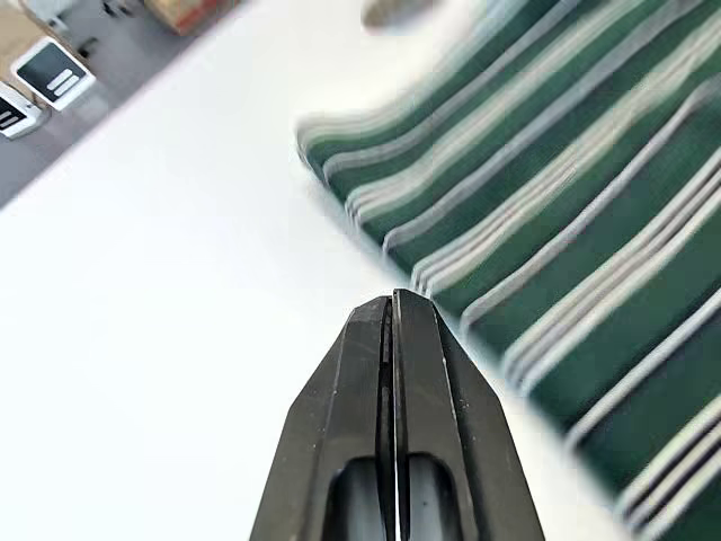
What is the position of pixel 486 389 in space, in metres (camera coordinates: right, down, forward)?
(0.021, 0.019, 0.064)

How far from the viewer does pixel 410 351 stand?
6.8 centimetres

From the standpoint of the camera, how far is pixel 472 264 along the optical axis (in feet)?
0.495

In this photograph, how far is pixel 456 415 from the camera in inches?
2.31

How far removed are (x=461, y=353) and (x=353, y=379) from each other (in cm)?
2.3

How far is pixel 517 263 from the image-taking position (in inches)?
5.77

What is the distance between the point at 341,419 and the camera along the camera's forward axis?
0.058 m

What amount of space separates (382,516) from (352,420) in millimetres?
15

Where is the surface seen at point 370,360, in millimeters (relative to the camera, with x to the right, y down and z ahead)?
(0, 14, 67)

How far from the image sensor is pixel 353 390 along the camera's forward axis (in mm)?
62

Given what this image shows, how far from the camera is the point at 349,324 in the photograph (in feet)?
0.249

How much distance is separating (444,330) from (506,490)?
0.032 meters

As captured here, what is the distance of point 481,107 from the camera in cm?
18.7

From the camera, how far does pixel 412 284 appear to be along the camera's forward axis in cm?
14.9

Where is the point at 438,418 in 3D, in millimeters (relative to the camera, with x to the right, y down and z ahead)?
(11, 22, 57)
